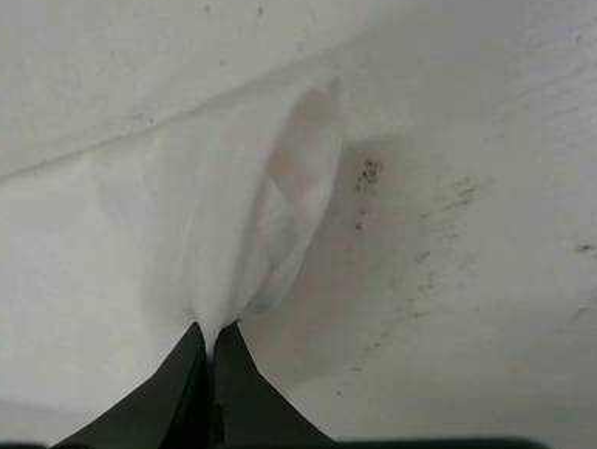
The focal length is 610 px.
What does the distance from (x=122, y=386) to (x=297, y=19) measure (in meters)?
0.18

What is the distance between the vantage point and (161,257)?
0.850 feet

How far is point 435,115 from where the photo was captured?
192mm

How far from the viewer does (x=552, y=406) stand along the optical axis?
0.18m

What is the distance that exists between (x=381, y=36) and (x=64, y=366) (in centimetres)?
22.0

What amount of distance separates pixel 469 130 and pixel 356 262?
0.182ft

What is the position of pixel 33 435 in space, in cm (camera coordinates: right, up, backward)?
(-15.2, -12.1, -32.8)

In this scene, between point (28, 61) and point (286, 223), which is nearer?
point (286, 223)

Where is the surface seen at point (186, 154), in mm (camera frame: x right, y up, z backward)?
(-46, 29, -247)

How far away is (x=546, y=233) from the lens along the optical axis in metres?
0.18

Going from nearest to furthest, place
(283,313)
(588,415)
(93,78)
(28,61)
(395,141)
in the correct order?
(588,415), (395,141), (283,313), (93,78), (28,61)

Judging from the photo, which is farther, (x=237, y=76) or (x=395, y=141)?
(x=237, y=76)

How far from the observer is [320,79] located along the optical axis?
0.21 m

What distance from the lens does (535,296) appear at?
17.8 cm

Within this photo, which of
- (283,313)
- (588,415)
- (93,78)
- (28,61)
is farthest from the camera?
(28,61)

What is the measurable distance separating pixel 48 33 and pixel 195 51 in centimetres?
10.5

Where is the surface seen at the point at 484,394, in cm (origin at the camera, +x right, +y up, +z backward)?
(5.6, -5.1, -18.6)

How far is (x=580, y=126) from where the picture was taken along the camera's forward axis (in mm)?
170

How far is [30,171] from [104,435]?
26.1cm

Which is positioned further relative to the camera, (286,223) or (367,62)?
(367,62)

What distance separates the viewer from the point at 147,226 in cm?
26.2

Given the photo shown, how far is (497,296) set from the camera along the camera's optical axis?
0.602ft

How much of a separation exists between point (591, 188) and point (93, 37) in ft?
0.72
